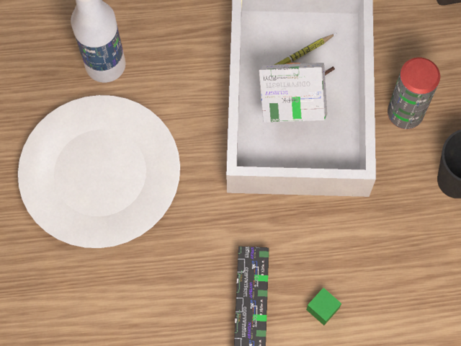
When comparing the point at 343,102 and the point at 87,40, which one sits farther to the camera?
the point at 343,102

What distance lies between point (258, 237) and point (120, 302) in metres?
0.21

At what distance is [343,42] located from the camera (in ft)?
5.00

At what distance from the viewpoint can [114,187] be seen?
4.755 feet

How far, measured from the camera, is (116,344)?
1379 mm

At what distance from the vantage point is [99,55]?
142.3 cm

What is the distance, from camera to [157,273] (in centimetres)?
141.2

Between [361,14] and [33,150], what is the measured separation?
0.51 metres

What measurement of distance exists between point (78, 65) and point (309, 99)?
361 millimetres

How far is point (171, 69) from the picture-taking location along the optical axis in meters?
1.51

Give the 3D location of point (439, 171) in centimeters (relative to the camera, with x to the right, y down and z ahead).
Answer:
(28.8, -0.2, 141.8)

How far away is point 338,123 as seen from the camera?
1.48 metres

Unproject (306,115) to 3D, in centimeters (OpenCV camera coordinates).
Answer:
(10.3, -7.8, 139.2)

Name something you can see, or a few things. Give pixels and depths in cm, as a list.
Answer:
- pencil (305, 50): 150.9 cm
- box (293, 92): 138.5 cm

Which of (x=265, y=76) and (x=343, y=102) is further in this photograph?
(x=343, y=102)

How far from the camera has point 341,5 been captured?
1.52m

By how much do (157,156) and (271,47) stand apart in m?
0.24
